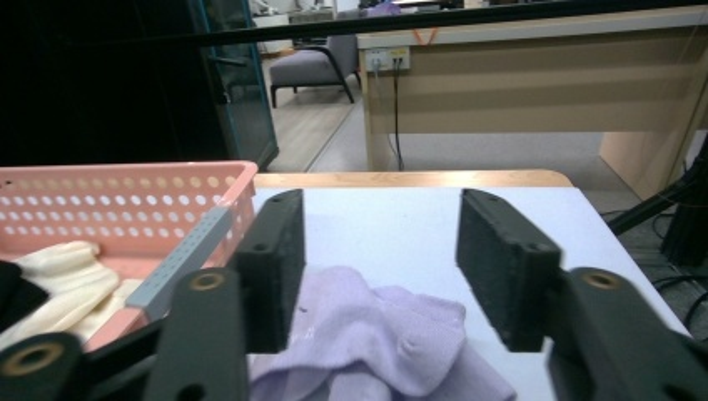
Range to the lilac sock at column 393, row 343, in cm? That's 18.1 cm.
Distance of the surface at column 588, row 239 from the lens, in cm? I'd estimate 27.9 cm.
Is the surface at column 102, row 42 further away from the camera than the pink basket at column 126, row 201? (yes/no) Yes
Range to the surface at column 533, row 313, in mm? The depth is 76 mm.
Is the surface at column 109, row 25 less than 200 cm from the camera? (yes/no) Yes
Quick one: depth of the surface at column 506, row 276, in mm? Close to 78 mm.
